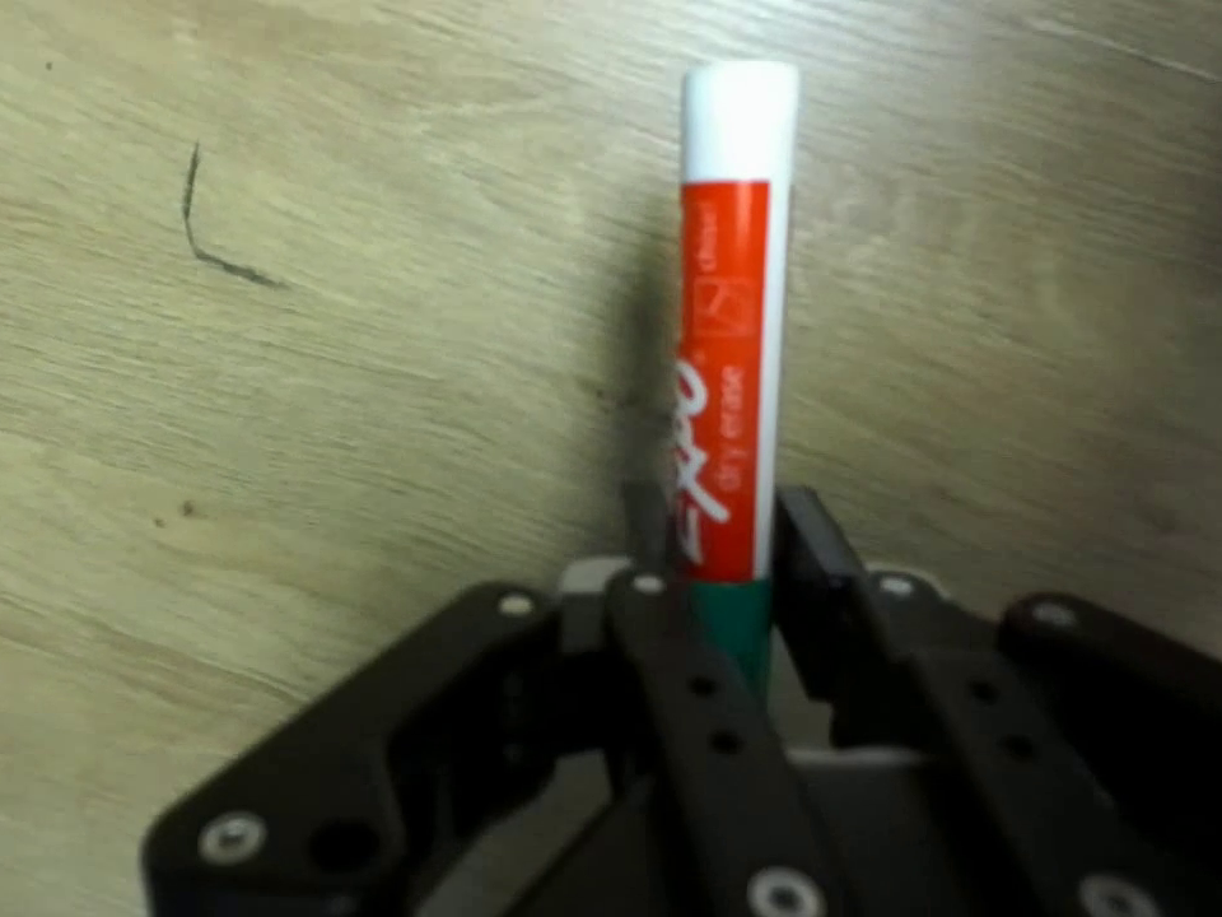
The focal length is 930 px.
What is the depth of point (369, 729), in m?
0.097
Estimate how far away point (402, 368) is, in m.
0.244
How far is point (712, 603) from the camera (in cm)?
15.4
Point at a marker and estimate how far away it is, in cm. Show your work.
Position in the image: (726, 371)
Opposite edges: (673, 373), (779, 378)
Apparent size = sqrt((779 - 673)**2 + (378 - 373)**2) = 106 px
Physical size ~ 1.7 cm
Depth = focal length * physical size / apparent size = 930 * 1.7 / 106 = 14.9 cm
